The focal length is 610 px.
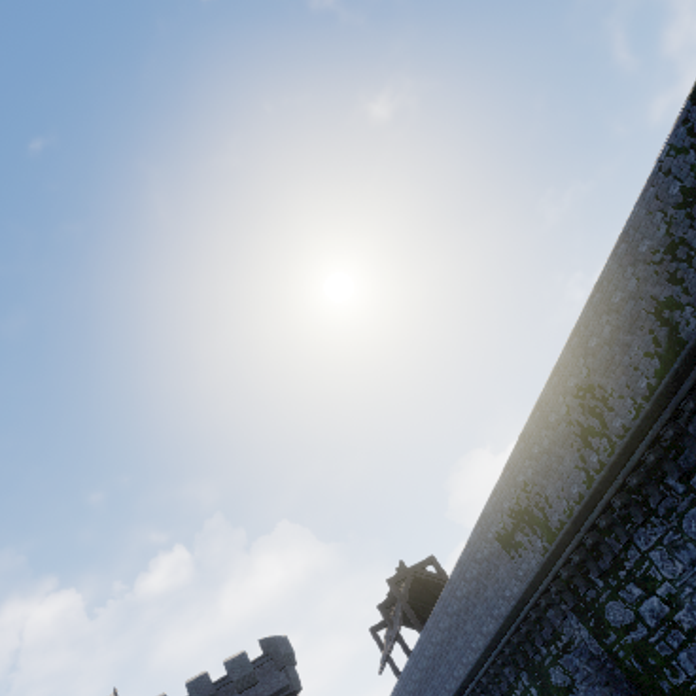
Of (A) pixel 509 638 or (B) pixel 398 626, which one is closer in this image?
(A) pixel 509 638

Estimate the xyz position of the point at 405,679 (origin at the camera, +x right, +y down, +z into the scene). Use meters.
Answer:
(2.62, 16.47, 33.23)

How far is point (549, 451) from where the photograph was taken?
18888 millimetres

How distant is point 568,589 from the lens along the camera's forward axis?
828 inches

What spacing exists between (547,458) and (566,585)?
15.7ft

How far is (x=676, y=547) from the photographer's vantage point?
1695 cm

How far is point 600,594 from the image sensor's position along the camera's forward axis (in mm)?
19870

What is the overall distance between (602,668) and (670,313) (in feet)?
40.5

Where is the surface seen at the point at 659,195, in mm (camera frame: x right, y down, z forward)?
(6583, -3379, 13433)

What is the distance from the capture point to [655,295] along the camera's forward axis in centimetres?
1435

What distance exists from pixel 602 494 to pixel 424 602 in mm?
20860

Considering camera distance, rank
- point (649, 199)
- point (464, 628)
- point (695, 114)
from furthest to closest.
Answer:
point (464, 628), point (649, 199), point (695, 114)

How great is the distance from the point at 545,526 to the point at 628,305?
27.2 ft

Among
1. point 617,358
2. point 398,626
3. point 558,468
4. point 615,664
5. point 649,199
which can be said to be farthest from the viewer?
point 398,626

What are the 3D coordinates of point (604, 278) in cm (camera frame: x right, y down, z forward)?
(611, -181, 1529)

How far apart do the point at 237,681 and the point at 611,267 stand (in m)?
34.2

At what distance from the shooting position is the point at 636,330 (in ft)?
49.4

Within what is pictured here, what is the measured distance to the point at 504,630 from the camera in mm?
24148

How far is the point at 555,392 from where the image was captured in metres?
17.9

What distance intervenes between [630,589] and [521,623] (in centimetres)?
556

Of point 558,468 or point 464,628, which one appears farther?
point 464,628

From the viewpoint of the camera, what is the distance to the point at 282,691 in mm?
38638
